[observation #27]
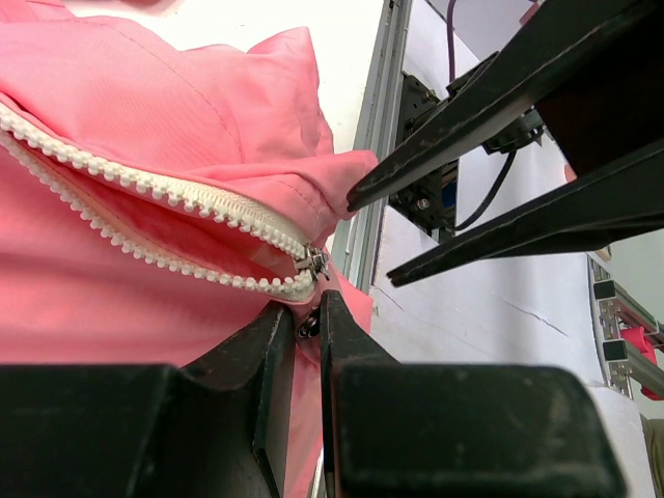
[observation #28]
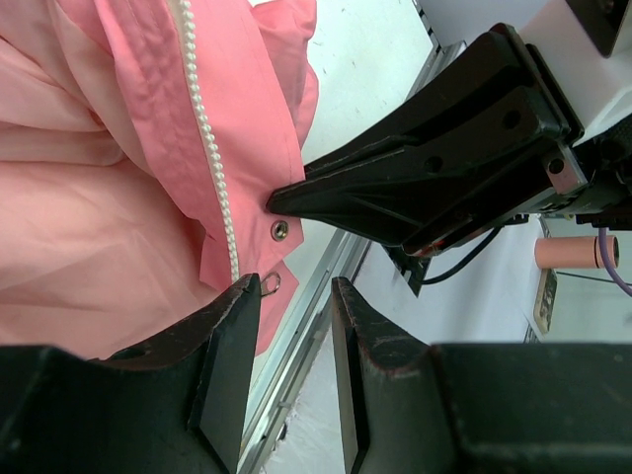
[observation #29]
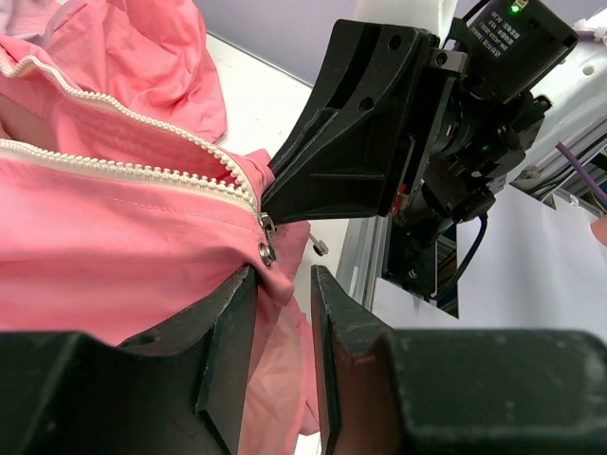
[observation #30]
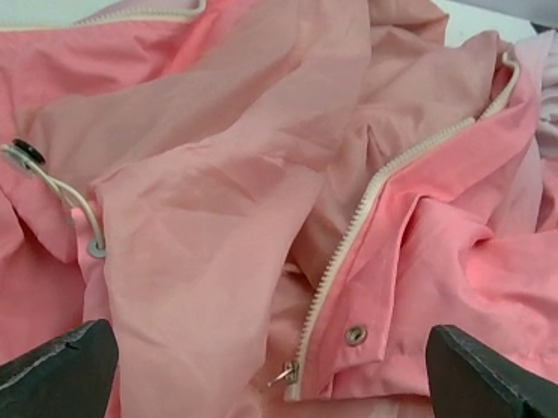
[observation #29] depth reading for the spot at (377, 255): 45.1cm
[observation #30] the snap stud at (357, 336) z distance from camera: 27.2cm
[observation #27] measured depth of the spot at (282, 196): 11.0cm
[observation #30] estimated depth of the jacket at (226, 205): 27.5cm
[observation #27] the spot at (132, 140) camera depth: 10.9cm
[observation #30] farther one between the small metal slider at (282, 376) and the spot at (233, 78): the spot at (233, 78)
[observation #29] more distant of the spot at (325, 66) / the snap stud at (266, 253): the spot at (325, 66)
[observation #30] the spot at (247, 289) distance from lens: 25.4cm
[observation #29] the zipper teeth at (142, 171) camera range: 12.6cm
